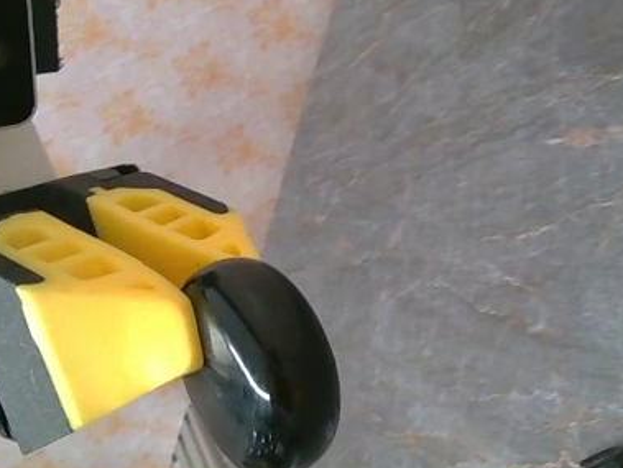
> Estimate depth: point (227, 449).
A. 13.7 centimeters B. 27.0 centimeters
A
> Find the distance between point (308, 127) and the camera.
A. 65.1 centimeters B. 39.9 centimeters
A
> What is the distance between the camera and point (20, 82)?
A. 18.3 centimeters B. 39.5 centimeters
A
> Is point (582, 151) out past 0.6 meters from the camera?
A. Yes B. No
B
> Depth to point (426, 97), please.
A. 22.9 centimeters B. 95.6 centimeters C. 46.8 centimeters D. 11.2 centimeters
C
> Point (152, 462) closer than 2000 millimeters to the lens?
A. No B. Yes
B
